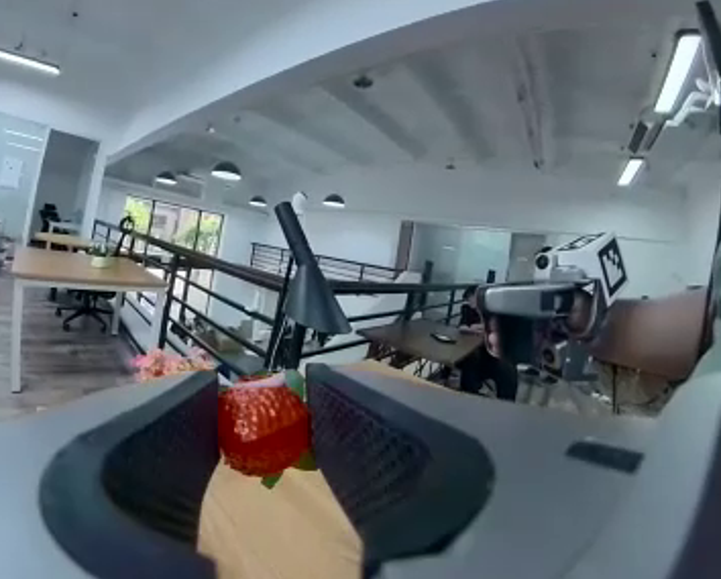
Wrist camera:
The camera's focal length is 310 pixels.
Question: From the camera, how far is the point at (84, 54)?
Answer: about 2.54 m

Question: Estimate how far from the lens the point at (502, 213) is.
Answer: about 6.51 m

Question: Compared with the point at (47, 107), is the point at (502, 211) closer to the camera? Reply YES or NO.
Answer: NO

